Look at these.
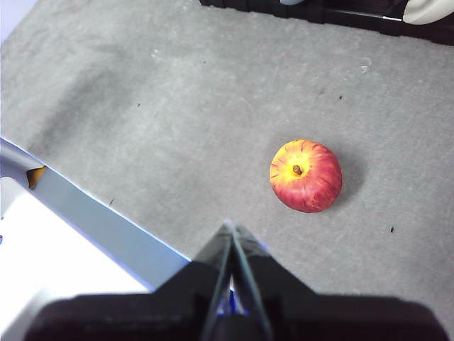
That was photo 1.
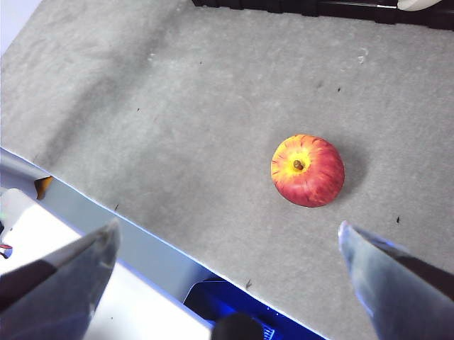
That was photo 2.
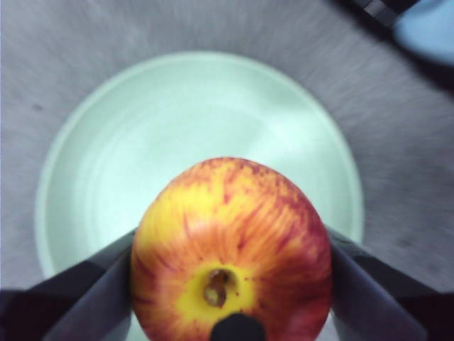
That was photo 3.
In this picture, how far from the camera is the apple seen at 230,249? 8.6 centimetres
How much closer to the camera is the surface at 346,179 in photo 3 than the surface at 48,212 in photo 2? 28.8 centimetres
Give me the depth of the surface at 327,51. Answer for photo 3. 24.0 centimetres
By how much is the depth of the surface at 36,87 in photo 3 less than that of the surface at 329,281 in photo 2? 6.9 centimetres
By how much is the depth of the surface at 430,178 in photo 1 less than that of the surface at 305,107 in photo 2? 7.3 centimetres
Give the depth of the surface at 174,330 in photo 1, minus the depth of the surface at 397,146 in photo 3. -17.5 centimetres
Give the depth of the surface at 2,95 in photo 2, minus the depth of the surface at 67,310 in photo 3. 60.5 centimetres
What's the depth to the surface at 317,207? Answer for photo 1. 30.5 centimetres
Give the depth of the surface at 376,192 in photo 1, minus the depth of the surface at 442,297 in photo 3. 26.8 centimetres
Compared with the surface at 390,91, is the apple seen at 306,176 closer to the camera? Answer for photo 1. yep
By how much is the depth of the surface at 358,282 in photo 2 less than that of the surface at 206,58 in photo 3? 10.1 centimetres
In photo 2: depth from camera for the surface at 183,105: 47.0 centimetres
